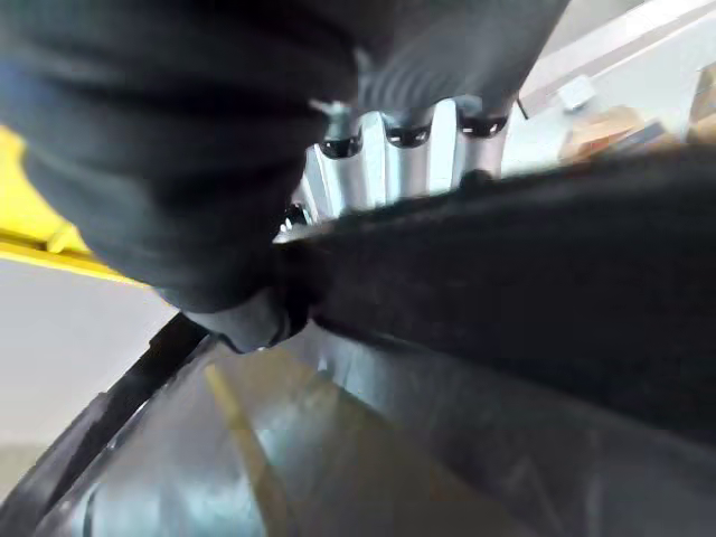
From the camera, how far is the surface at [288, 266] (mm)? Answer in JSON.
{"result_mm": 106}

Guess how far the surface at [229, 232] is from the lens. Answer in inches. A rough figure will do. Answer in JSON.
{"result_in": 3}

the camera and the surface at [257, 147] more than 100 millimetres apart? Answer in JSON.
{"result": false}

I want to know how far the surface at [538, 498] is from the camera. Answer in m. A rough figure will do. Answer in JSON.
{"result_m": 0.07}

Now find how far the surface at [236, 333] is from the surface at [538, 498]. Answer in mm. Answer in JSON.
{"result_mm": 80}

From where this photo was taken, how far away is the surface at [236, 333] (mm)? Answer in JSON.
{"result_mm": 97}

